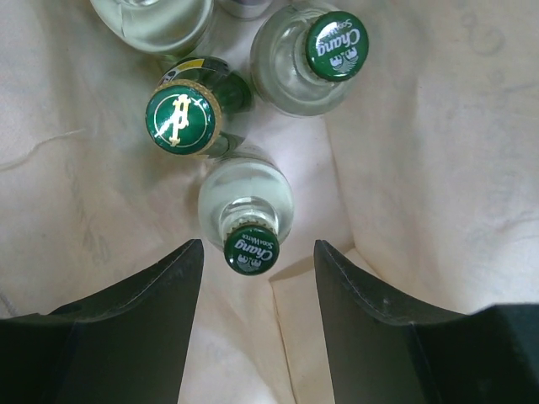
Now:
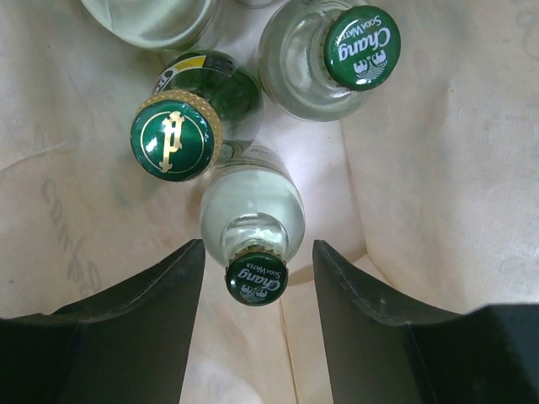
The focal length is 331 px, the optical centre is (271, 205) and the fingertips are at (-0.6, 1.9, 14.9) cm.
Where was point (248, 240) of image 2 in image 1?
[243, 217]
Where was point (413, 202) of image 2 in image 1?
[392, 191]
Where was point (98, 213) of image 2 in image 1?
[107, 196]
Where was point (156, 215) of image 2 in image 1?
[157, 205]
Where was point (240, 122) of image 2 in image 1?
[236, 114]
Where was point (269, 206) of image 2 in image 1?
[261, 191]
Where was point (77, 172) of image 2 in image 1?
[90, 158]
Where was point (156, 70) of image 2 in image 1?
[156, 76]
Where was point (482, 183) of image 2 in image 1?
[449, 167]
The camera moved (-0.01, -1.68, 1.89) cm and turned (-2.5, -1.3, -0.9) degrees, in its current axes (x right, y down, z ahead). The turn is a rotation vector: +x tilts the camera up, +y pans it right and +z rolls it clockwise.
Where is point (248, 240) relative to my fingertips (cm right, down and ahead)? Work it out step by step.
In image 1: (243, 217)
Lens distortion: small
Without the rotation = (243, 217) rotated by (2.5, 1.3, 0.9) degrees = (250, 202)
Parallax in y = 202 − 240 = -38 px
Pixels from centre = 202 − 205 = -3 px
Depth = (focal length × move down − pixels from centre × move ahead) ÷ parallax = (331 × (-1.68) − (-3) × 1.89) ÷ (-38) = (-556.08 − (-5.67)) ÷ (-38) = -550.41 ÷ (-38) = 14.5 cm
Right of the camera = (x − centre x) × depth ÷ focal length = (248 − 271) × 14.5 ÷ 331 = -1.0 cm
Down from the camera = (y − centre y) × depth ÷ focal length = (240 − 205) × 14.5 ÷ 331 = 1.5 cm
From the fingertips = (right, down, depth) − fingertips = (-1.0, 1.5, 14.5) − (-0.6, 1.9, 14.9) = (-0.4, -0.4, -0.4) cm
Between the fingers? yes
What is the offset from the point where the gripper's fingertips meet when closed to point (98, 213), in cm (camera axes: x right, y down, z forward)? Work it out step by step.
In image 1: (107, 196)
Lens distortion: small
Without the rotation = (107, 196) rotated by (2.5, 1.3, 0.9) degrees = (116, 179)
Parallax in y = 179 − 213 = -34 px
Pixels from centre = 179 − 205 = -26 px
Depth = (focal length × move down − pixels from centre × move ahead) ÷ parallax = (331 × (-1.68) − (-26) × 1.89) ÷ (-34) = (-556.08 − (-49.14)) ÷ (-34) = -506.94 ÷ (-34) = 14.9 cm
Right of the camera = (x − centre x) × depth ÷ focal length = (98 − 271) × 14.9 ÷ 331 = -7.8 cm
Down from the camera = (y − centre y) × depth ÷ focal length = (213 − 205) × 14.9 ÷ 331 = 0.4 cm
From the fingertips = (right, down, depth) − fingertips = (-7.8, 0.4, 14.9) − (-0.6, 1.9, 14.9) = (-7.2, -1.5, 0.0) cm
Between the fingers? no
